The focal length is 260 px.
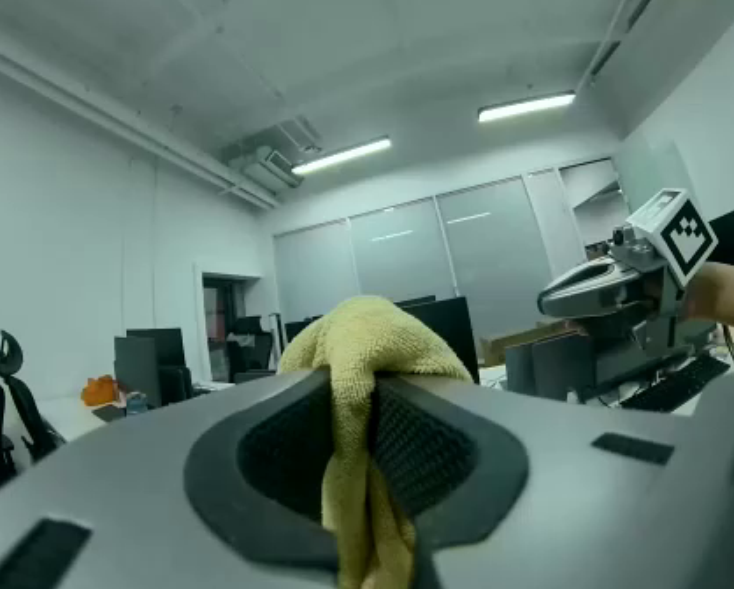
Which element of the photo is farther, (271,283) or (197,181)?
(271,283)

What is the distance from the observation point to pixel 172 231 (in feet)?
7.21

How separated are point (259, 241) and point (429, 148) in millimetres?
2752

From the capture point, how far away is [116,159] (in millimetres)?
1521

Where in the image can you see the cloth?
(352,459)

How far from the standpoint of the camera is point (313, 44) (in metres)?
1.74

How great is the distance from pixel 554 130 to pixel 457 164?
4.811 feet

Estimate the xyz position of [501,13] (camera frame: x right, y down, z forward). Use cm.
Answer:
(140.7, -256.7, 152.8)

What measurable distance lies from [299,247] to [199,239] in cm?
135.2

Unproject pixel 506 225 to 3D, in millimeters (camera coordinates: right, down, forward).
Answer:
(1698, -766, 2964)

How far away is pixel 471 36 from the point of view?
1821mm

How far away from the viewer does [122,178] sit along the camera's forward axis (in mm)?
1601

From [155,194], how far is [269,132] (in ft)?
5.40

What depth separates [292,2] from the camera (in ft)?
4.11

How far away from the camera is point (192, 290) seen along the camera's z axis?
2432 mm

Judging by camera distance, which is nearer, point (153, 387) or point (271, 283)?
point (153, 387)

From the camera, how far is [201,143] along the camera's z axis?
2.54 meters

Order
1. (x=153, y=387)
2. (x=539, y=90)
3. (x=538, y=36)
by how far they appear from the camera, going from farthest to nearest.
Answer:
(x=539, y=90) → (x=538, y=36) → (x=153, y=387)
